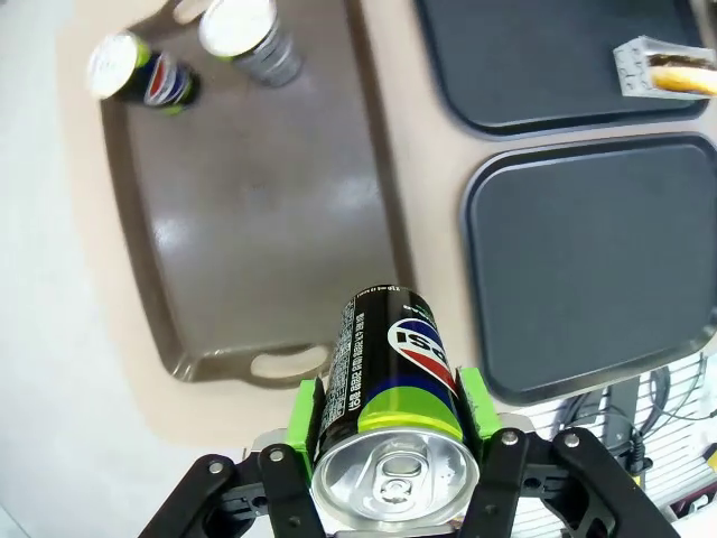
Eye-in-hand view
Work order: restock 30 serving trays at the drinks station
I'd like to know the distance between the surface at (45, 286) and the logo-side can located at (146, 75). 356 millimeters
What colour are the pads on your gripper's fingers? Bright green
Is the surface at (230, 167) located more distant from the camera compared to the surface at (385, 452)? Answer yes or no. yes
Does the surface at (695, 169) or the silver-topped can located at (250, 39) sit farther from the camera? the surface at (695, 169)
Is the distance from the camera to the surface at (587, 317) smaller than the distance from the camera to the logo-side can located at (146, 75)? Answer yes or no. no
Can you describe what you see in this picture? A gripper holds a soda can above a table with a brown handled tray, two dark trays, two more cans and a small item in a light-coloured holder.
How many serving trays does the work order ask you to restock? 30 serving trays
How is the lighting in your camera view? The scene is brightly lit, with the left side looking washed out.
